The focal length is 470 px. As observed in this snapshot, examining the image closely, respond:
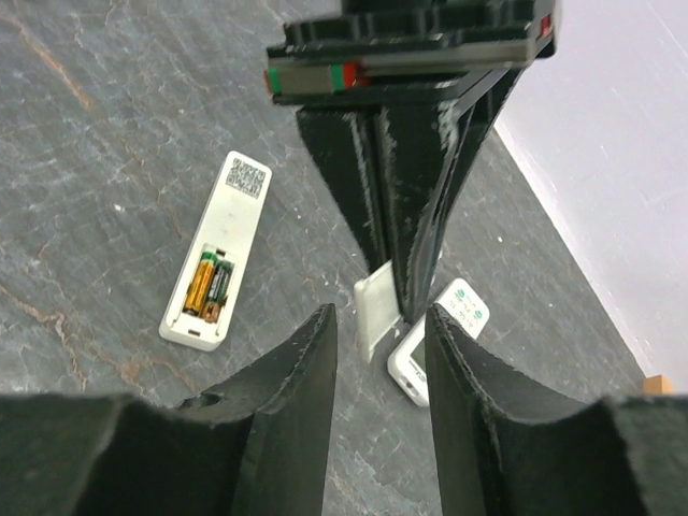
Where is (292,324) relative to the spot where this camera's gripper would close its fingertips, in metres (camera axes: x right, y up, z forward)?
(-0.047, -0.030, 0.185)

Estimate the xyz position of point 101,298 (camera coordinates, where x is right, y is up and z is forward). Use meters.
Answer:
(-0.137, -0.023, 0.277)

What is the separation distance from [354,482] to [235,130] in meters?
0.28

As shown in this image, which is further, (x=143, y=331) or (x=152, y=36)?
(x=152, y=36)

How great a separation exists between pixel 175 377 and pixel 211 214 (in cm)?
10.6

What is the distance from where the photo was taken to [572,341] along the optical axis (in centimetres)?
51.8

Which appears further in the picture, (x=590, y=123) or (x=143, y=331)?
(x=590, y=123)

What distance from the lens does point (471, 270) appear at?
0.48 metres

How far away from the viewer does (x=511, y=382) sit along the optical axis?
0.08 meters

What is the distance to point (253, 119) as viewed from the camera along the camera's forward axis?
1.353ft

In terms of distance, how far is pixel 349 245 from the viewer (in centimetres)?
40.1

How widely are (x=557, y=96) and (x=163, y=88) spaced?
0.52 metres

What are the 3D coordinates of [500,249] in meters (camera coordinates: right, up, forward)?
(0.182, 0.009, 0.525)

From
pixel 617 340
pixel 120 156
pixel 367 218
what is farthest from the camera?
pixel 617 340

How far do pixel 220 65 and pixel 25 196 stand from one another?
209 mm

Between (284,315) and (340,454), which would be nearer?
(340,454)

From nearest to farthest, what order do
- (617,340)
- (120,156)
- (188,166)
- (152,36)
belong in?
(120,156) → (188,166) → (152,36) → (617,340)

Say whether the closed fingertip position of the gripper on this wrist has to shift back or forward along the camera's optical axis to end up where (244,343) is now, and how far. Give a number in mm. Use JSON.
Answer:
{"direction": "forward", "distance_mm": 160}

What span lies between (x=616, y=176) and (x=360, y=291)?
584mm

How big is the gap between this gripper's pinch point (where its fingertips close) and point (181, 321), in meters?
0.16

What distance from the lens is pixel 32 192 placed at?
28.6 cm

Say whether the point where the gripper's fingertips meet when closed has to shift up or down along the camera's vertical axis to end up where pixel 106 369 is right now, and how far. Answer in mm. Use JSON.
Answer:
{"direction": "down", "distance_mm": 43}

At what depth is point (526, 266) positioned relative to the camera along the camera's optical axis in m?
0.54

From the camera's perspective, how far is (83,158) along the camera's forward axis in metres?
0.31

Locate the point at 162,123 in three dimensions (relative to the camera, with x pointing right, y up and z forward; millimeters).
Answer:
(-134, 101, 359)

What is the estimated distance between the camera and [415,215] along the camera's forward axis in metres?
0.14

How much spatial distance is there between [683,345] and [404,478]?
1.521 feet
